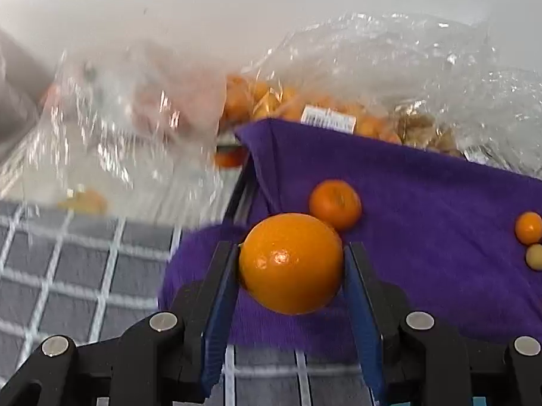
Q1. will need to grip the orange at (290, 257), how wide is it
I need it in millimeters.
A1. 31 mm

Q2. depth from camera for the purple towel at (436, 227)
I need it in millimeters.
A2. 305 mm

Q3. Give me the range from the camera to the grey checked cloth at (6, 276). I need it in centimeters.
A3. 18.3 cm

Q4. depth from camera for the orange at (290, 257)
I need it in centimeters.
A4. 10.1 cm

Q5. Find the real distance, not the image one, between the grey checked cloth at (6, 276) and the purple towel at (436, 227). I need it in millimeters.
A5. 345 mm

